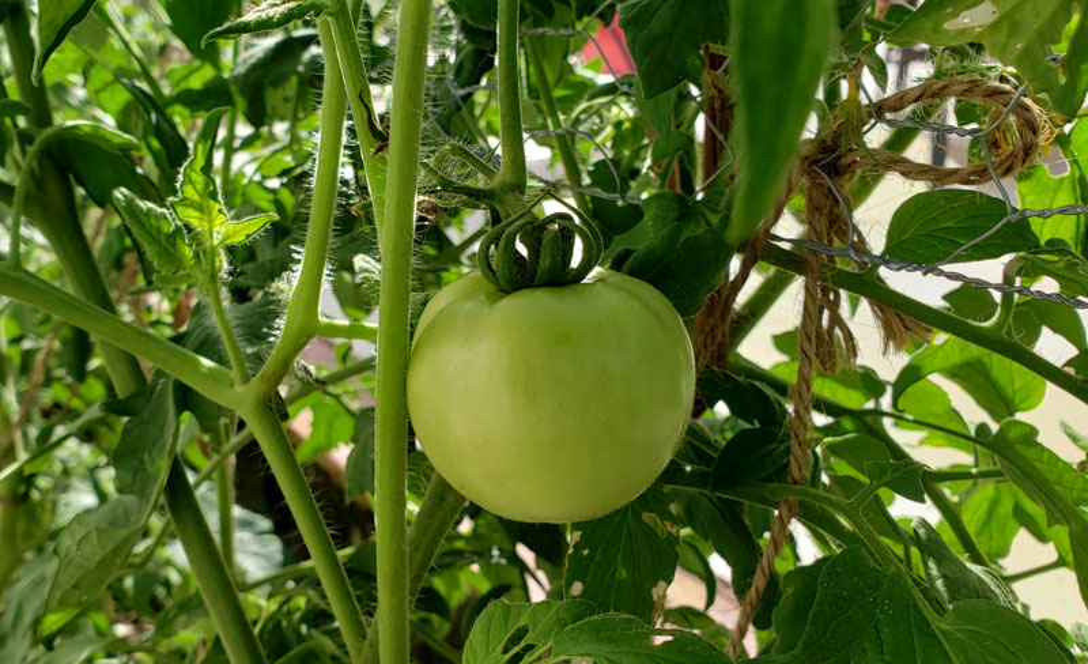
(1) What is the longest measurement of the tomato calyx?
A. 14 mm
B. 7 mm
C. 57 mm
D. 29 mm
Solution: D.
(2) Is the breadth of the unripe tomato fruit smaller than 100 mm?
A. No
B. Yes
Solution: B.
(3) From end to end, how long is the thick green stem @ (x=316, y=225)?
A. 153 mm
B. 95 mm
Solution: B.
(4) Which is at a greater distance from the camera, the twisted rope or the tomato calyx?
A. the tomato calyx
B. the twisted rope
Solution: B.
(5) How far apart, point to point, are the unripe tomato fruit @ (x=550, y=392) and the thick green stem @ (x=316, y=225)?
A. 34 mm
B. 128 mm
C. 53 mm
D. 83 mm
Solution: D.
